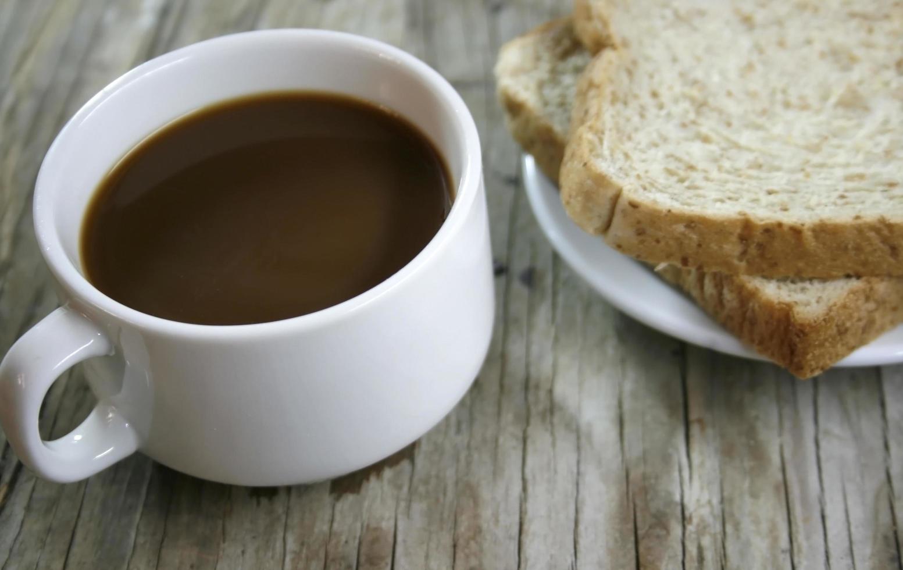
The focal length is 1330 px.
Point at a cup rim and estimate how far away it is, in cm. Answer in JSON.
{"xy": [300, 321], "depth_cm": 22.8}
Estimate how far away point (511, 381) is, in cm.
29.8
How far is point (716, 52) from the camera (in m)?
0.334
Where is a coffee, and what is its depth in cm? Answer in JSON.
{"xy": [264, 209], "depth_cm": 26.4}
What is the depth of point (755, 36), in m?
0.337
